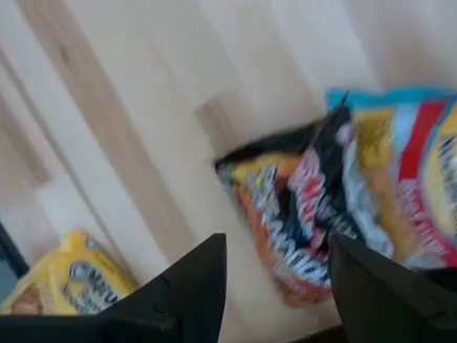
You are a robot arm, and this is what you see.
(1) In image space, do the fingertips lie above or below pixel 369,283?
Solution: Above
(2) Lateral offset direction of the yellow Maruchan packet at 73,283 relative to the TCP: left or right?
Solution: Left
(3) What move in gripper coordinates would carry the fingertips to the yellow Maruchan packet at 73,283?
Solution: Left: 16.5 cm, down: 12.6 cm, forward: 15.4 cm
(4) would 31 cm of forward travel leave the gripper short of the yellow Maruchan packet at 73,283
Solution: Nope
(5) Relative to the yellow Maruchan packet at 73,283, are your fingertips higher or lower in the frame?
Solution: Higher
